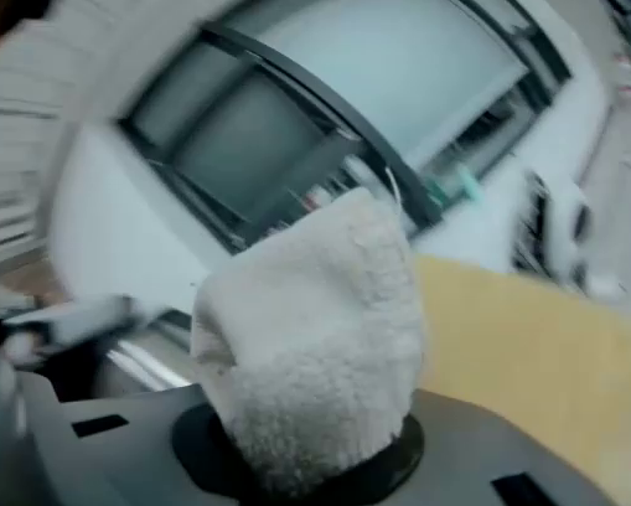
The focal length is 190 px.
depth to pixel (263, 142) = 42.7 inches
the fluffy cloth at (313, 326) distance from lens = 1.7 inches
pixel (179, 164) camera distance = 40.4 inches
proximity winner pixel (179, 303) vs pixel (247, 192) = pixel (179, 303)
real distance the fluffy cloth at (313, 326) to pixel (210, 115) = 56.7 inches
